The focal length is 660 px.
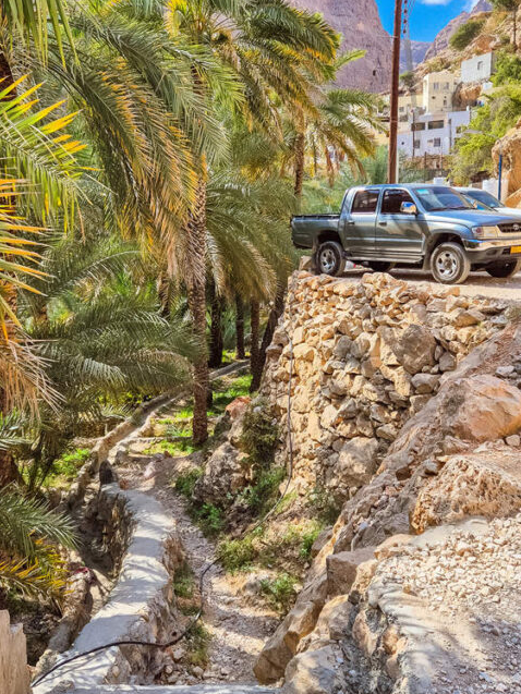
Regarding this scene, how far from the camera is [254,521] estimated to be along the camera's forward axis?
12.0 m

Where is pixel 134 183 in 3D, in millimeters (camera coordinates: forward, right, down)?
(7782, -1505, -1954)

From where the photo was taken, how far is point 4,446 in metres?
7.81

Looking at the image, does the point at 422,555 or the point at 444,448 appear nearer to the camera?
the point at 422,555

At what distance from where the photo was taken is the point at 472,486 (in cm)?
585

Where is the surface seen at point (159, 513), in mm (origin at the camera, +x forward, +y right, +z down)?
(12620, -1929, 3176)

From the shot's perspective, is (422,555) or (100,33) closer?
(422,555)

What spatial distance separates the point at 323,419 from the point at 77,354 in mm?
4163

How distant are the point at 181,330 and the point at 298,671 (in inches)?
321

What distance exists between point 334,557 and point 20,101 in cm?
500

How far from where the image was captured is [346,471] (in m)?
10.1

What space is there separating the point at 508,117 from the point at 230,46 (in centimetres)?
2301

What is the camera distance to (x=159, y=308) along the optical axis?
1321cm

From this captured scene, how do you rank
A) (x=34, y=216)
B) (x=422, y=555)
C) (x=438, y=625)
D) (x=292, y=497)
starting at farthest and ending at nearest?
1. (x=292, y=497)
2. (x=34, y=216)
3. (x=422, y=555)
4. (x=438, y=625)

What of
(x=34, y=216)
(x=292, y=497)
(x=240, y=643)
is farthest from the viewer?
(x=292, y=497)

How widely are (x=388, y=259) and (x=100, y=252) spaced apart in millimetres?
5196

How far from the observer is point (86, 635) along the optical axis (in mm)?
8250

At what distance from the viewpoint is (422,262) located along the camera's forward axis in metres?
11.5

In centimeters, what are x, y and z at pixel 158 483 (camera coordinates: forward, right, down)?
(1525, -236, 314)

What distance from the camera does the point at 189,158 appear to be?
7.83 meters

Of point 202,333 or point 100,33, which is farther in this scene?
point 202,333

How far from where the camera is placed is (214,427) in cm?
1758

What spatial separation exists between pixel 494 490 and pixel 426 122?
69508 millimetres
